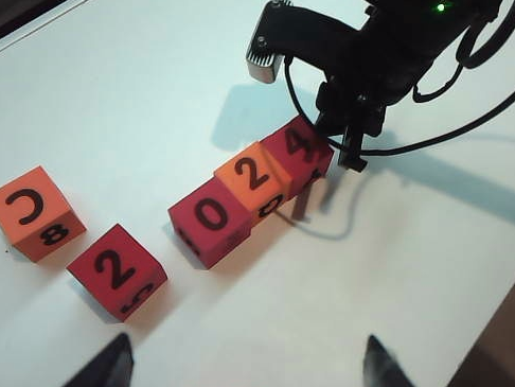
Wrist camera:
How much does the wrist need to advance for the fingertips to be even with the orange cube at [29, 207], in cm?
About 25.7 cm, forward only.
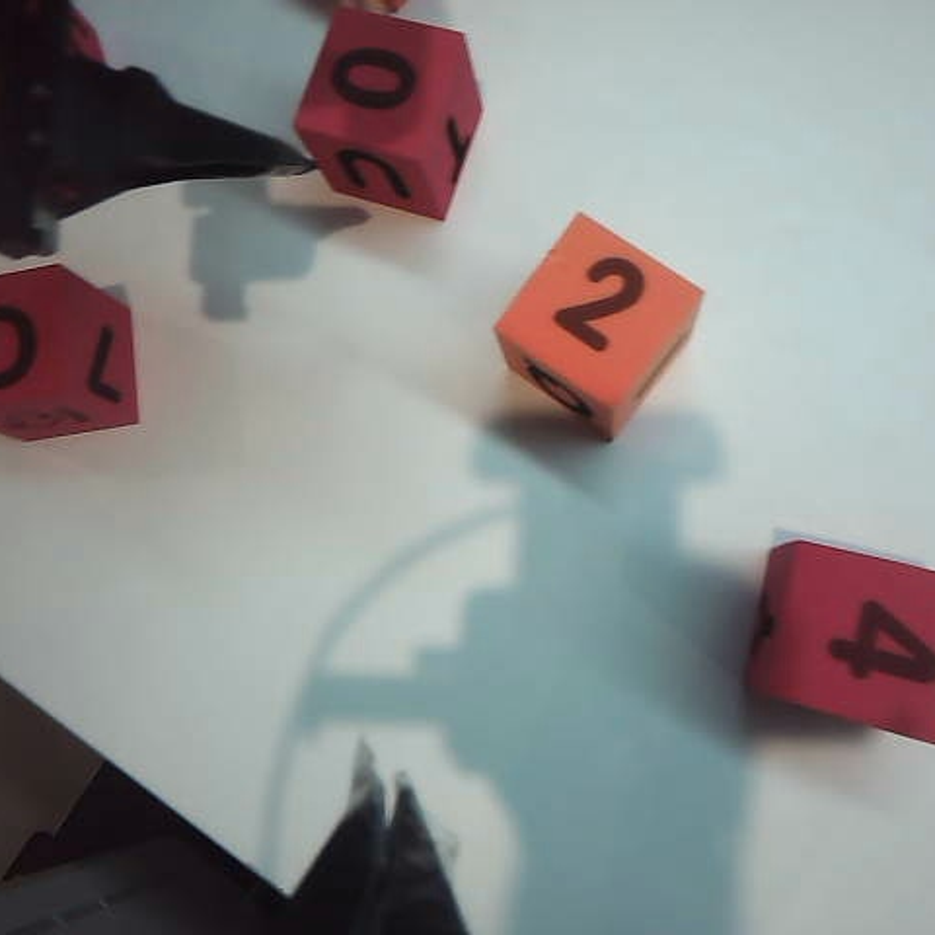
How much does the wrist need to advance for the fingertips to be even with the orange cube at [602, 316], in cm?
About 21.6 cm, forward only.
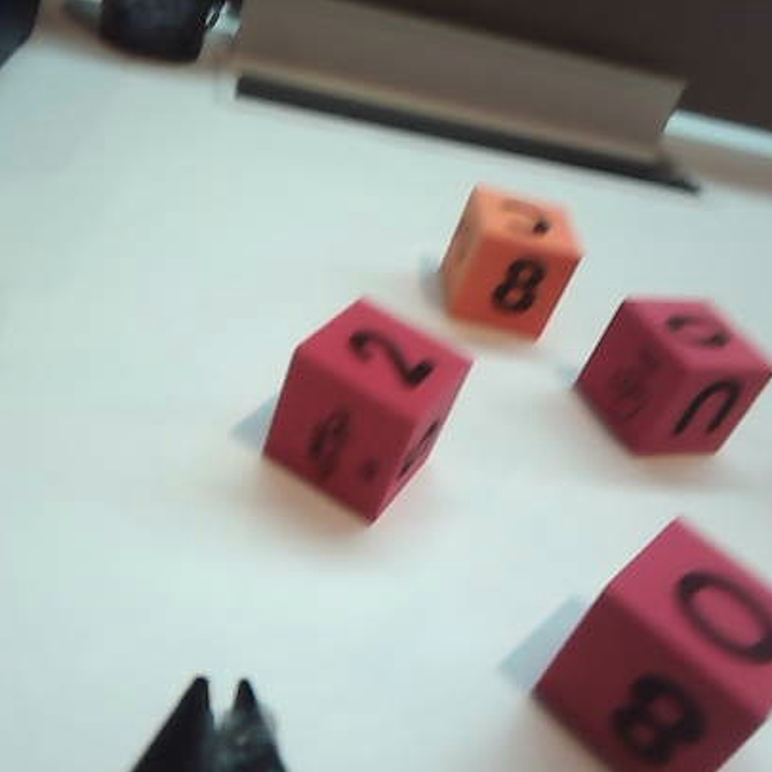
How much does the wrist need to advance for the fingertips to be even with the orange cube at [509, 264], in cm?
About 32.5 cm, forward only.
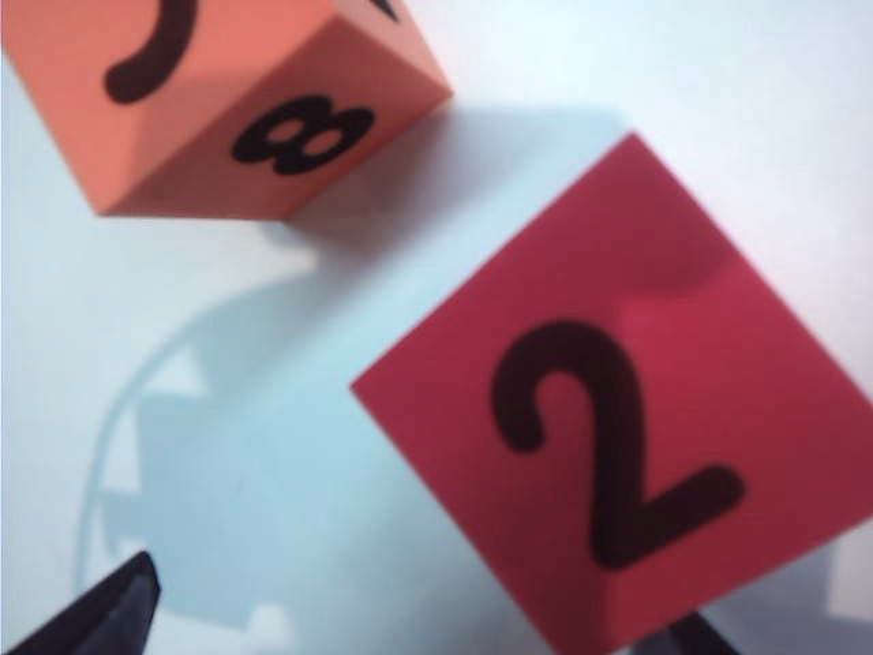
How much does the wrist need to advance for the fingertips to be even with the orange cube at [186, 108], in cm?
About 2.6 cm, forward only.
